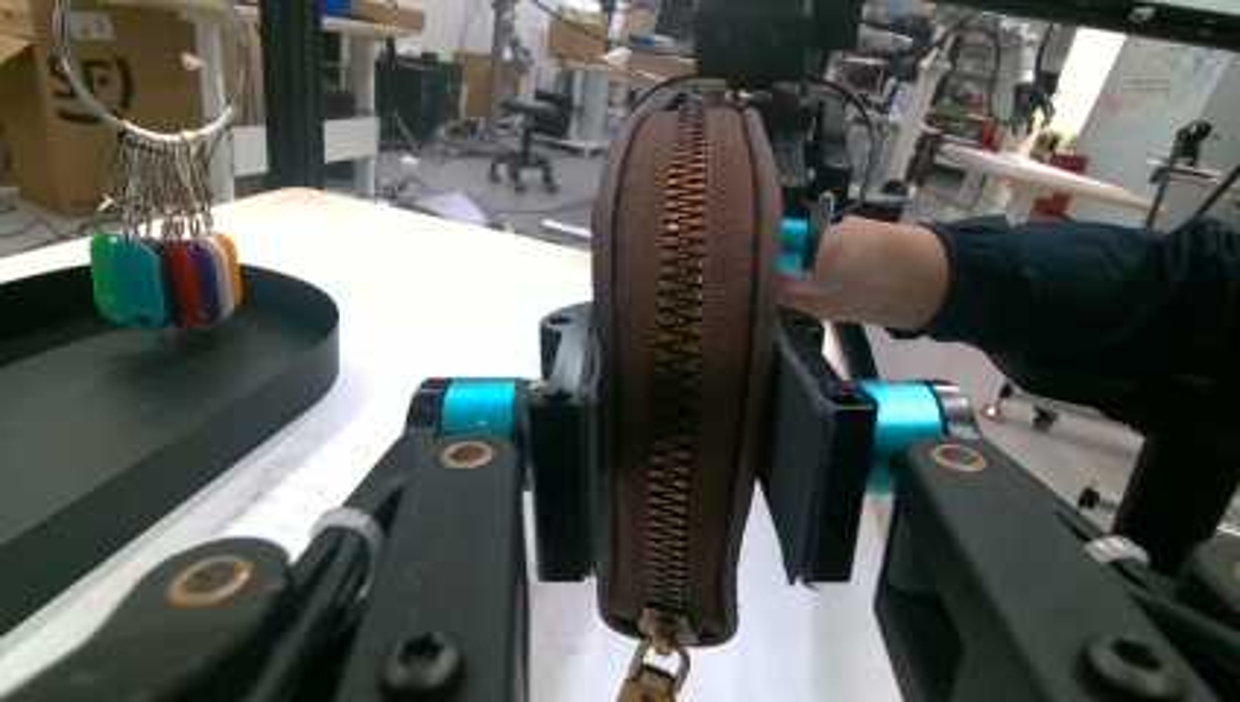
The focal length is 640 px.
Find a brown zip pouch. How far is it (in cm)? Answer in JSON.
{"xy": [685, 212], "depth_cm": 8.9}
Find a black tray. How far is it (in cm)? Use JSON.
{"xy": [135, 408], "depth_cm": 28.5}
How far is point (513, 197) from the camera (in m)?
3.170
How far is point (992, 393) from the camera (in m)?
2.164
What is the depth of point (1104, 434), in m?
2.080
